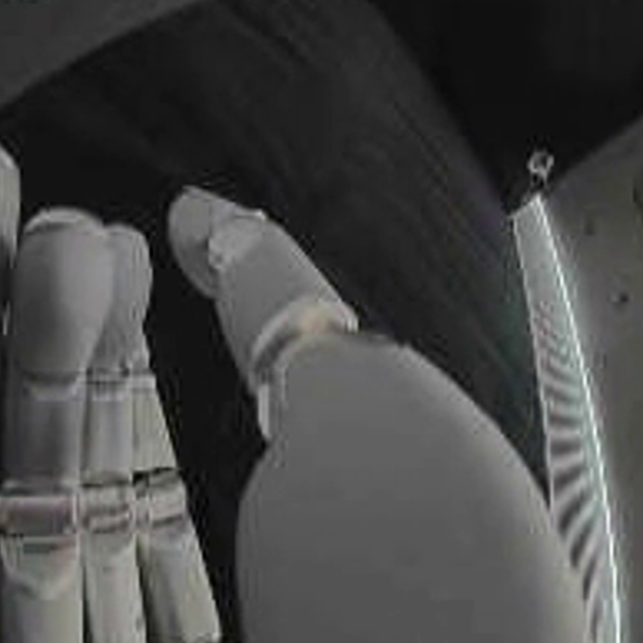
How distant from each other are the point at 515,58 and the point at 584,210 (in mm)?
800

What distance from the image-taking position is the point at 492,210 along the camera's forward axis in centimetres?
255.8

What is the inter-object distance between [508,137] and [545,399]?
4.484 feet

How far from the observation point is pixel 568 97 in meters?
2.491

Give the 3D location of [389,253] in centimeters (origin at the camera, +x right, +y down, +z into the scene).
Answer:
(20.9, -16.7, 138.1)

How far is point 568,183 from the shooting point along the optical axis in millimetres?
2725

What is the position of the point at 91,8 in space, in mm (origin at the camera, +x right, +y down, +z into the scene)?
(-167, -204, 291)

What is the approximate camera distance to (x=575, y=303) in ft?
7.385

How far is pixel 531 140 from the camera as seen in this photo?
106.41 inches

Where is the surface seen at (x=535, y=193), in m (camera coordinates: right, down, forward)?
(1.455, -0.705, 2.898)

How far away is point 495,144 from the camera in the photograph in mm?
2772

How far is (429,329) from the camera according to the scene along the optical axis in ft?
4.530

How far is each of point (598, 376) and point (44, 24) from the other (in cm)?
226.0

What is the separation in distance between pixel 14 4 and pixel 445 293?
4.957 ft

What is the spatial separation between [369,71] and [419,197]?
1.735 ft

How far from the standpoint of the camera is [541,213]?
2.810 meters

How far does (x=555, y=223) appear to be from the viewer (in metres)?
2.666

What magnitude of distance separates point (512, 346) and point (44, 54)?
2042 millimetres
